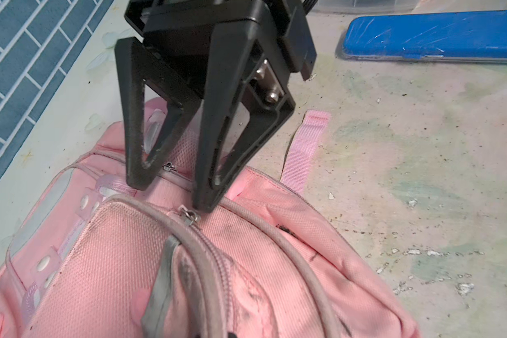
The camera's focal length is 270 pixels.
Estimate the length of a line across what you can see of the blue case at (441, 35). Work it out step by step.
Actual size: about 5.1 cm
Edge pixels: (441, 13), (441, 60)
Apparent size = 60 - 13 = 47 px
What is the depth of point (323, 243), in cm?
14.6
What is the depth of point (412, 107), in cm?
27.1
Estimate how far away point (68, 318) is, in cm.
14.2
